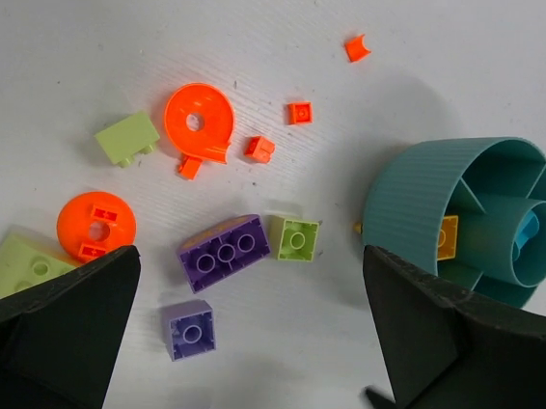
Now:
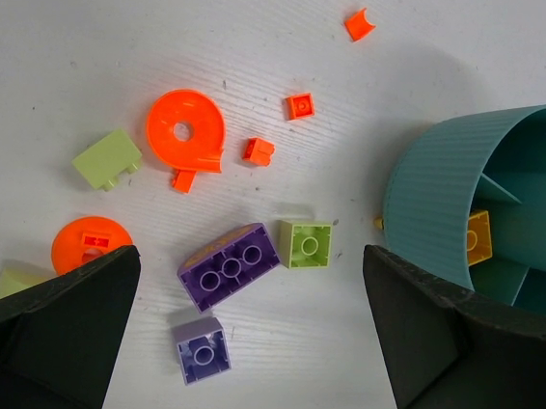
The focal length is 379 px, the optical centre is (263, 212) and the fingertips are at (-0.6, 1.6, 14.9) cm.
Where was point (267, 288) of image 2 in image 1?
[256, 276]
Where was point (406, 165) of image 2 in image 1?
[388, 178]
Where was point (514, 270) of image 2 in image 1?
[469, 273]
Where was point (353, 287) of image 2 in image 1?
[330, 283]
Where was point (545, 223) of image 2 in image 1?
[502, 234]
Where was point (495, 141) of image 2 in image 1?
[465, 164]
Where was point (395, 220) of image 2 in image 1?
[374, 226]
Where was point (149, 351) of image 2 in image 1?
[139, 328]
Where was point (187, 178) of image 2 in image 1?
[194, 166]
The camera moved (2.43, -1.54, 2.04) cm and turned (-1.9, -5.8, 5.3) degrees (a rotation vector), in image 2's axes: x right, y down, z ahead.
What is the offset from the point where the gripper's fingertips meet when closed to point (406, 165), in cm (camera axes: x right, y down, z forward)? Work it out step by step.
In image 1: (388, 178)
Lens distortion: small
Without the rotation = (388, 178) rotated by (1.9, 5.8, -5.3) degrees = (428, 150)
Parallax in x = 428 - 406 = 22 px
Pixels from centre = 428 - 263 = 165 px
Depth = (focal length * move right - pixels from centre * move ahead) / parallax = (379 * 2.43 - 165 * 2.04) / 22 = (920.97 - 336.6) / 22 = 584.37 / 22 = 26.6 cm
Right of the camera = (x - centre x) * depth / focal length = (406 - 263) * 26.6 / 379 = 10.0 cm
Down from the camera = (y - centre y) * depth / focal length = (165 - 212) * 26.6 / 379 = -3.3 cm
From the fingertips = (right, down, depth) - fingertips = (10.0, -3.3, 26.6) - (-0.6, 1.6, 14.9) = (10.6, -4.9, 11.7) cm
Between the fingers? no
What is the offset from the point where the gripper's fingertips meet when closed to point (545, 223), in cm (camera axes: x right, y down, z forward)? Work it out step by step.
In image 1: (502, 234)
Lens distortion: small
Without the rotation = (502, 234) rotated by (1.9, 5.8, -5.3) degrees = (560, 197)
Parallax in y = 197 - 223 = -26 px
Pixels from centre = 197 - 212 = -15 px
Depth = (focal length * move down - pixels from centre * move ahead) / parallax = (379 * (-1.54) - (-15) * 2.04) / (-26) = (-583.66 - (-30.6)) / (-26) = -553.06 / (-26) = 21.3 cm
Right of the camera ≈ 16.1 cm
Down from the camera ≈ 0.6 cm
From the fingertips = (right, down, depth) - fingertips = (16.1, 0.6, 21.3) - (-0.6, 1.6, 14.9) = (16.7, -1.0, 6.4) cm
Between the fingers? no
